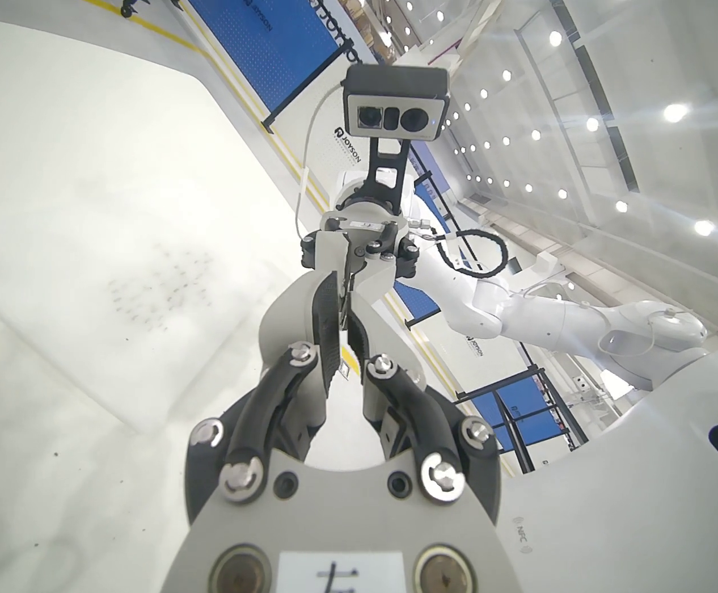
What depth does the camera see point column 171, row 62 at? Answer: Approximately 1.754 m
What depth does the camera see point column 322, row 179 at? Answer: Approximately 3.043 m
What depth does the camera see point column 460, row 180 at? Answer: Approximately 7.916 m
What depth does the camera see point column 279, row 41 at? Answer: Approximately 2.399 m
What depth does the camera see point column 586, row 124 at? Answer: Approximately 4.673 m
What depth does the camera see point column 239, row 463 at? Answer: Approximately 0.061 m
